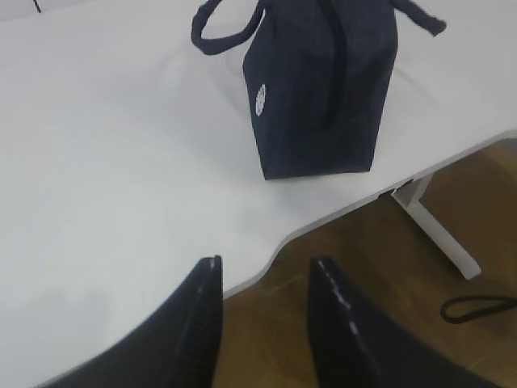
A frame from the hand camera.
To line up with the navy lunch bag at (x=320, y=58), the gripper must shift right.
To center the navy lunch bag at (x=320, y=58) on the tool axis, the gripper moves 4.7 centimeters right and 5.2 centimeters up.
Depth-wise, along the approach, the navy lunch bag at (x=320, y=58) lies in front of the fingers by 24.7 centimeters.
